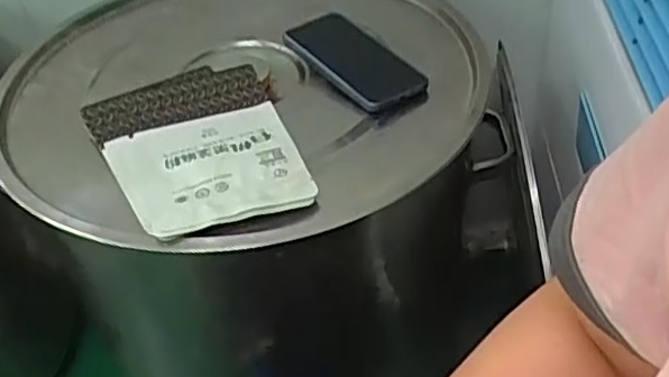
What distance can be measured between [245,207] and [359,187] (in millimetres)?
105

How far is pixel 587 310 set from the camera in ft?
1.112

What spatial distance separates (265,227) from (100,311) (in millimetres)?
249

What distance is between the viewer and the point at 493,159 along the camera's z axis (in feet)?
2.536

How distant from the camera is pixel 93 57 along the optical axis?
0.850 metres

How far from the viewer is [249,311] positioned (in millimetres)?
646

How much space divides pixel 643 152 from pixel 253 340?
0.471 m

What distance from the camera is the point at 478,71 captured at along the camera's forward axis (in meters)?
0.698

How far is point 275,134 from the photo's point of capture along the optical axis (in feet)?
2.176

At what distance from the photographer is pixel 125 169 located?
643 mm

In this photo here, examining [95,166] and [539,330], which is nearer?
[539,330]

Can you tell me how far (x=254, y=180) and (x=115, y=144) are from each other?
144 mm

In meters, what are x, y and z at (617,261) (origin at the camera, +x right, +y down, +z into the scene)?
(0.121, 0.031, 0.305)

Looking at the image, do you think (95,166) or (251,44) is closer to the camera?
(95,166)

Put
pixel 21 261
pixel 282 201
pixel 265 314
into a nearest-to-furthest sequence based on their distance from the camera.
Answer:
pixel 282 201 < pixel 265 314 < pixel 21 261

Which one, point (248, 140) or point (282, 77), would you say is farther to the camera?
point (282, 77)

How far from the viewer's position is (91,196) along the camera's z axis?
0.624m

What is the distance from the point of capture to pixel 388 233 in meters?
0.739

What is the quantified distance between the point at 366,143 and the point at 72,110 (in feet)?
0.971

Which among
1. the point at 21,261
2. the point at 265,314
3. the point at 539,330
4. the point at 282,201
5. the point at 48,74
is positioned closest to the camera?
the point at 539,330

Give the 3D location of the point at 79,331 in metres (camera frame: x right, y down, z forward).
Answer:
(-0.368, 0.206, 1.030)

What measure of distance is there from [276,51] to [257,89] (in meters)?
0.063

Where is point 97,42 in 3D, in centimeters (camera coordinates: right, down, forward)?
(-27.9, -17.2, 83.9)
